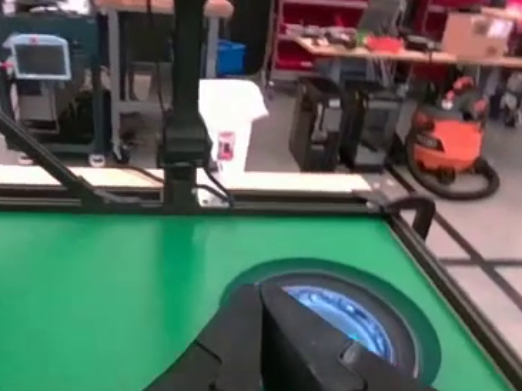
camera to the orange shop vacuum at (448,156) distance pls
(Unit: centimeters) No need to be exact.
Around 289 cm

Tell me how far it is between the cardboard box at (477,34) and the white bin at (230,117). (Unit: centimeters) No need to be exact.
Around 169 cm

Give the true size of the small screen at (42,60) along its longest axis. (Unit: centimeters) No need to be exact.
Around 36 cm

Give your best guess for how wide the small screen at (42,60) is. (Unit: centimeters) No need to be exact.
Around 24 cm

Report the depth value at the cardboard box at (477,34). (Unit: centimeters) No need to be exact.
Around 278 cm

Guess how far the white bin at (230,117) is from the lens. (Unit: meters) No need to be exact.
Around 2.36 m

